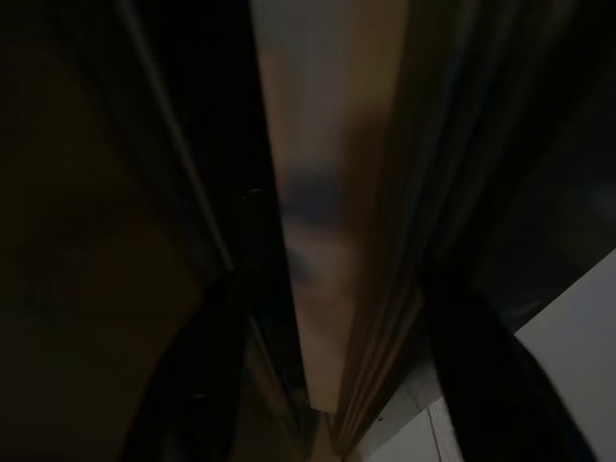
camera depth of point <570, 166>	4 inches
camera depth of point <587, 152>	3 inches
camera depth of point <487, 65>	3 inches
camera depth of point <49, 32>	4 inches
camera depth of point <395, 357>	5 inches
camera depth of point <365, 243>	4 inches
